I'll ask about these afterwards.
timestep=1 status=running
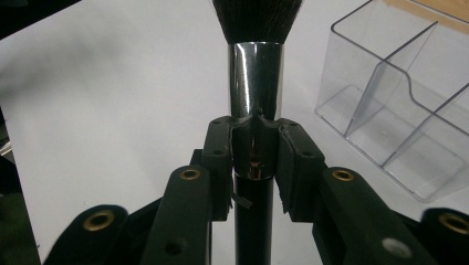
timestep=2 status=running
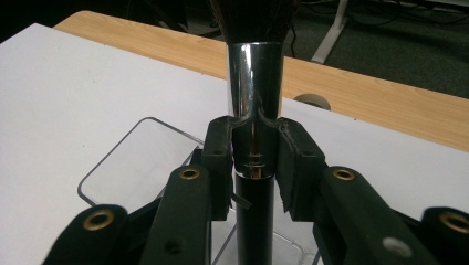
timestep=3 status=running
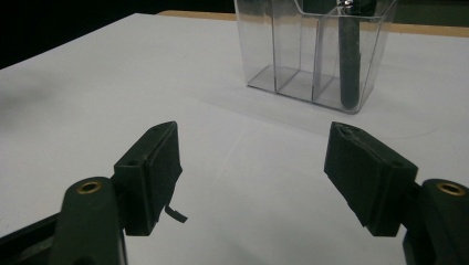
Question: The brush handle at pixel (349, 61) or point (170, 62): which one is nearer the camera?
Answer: The brush handle at pixel (349, 61)

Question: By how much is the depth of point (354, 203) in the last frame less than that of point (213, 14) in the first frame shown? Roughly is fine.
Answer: 29 centimetres

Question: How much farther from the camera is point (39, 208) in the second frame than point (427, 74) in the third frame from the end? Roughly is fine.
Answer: 5 centimetres

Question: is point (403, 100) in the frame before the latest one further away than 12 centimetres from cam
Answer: Yes

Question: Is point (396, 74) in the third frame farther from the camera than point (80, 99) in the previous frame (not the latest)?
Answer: No

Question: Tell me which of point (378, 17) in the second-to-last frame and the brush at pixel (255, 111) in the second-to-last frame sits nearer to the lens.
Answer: The brush at pixel (255, 111) in the second-to-last frame

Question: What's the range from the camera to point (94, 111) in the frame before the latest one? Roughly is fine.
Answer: About 31 centimetres

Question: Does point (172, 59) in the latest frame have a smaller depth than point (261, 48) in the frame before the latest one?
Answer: No

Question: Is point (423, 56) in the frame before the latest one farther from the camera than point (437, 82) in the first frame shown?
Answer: Yes

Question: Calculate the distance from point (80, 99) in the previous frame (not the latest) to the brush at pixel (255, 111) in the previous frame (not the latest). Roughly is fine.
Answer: About 34 centimetres

